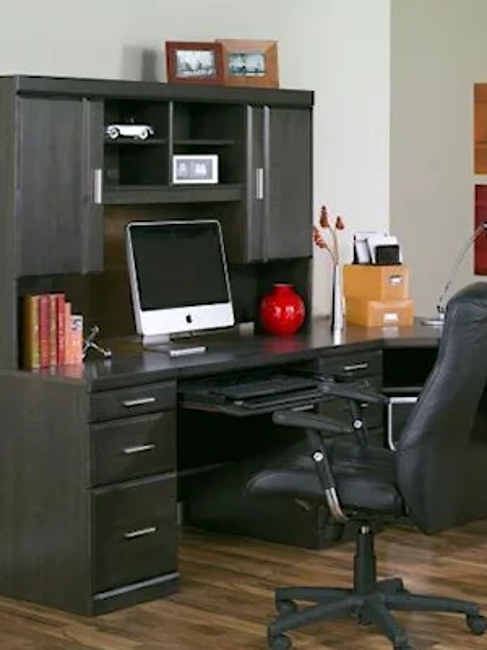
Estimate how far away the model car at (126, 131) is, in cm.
519.5
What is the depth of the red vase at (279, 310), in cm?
581.2
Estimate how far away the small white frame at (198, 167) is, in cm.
541.4
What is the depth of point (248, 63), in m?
5.75
